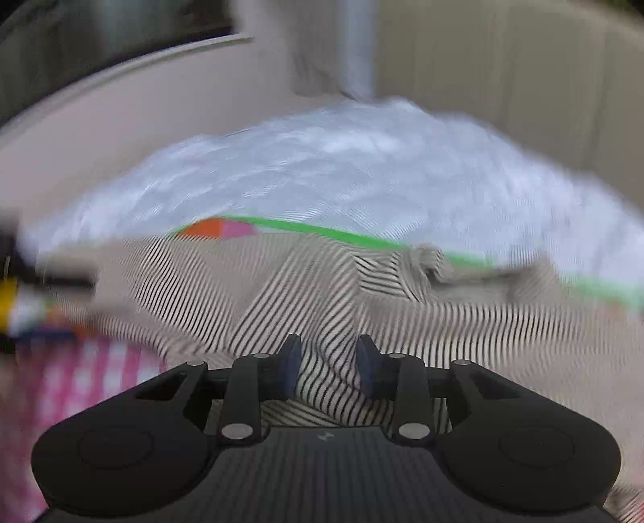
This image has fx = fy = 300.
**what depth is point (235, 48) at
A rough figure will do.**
That's 1.01 m.

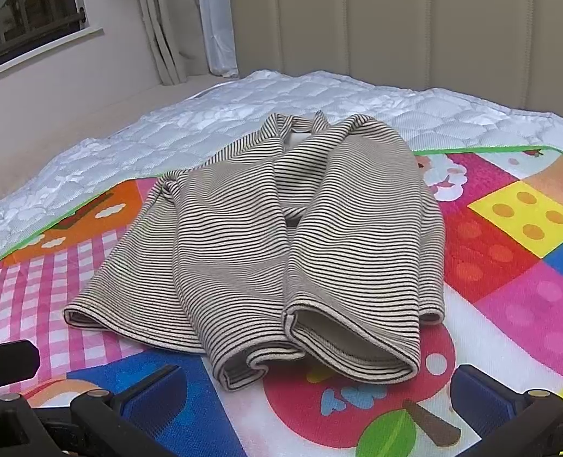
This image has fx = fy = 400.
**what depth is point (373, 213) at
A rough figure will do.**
That's 0.32 m.

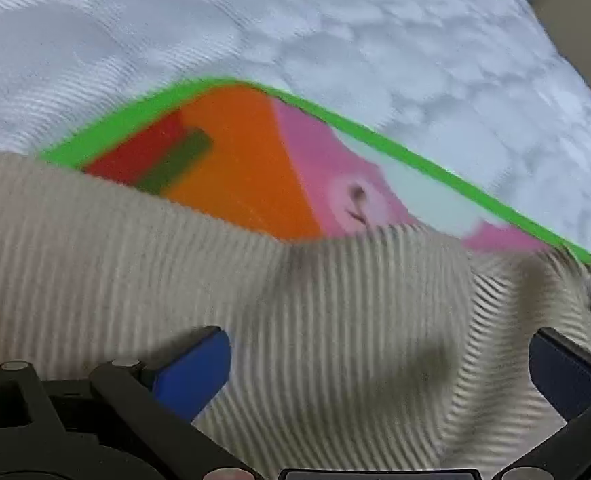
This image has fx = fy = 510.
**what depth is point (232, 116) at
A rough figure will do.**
That's 0.19 m.

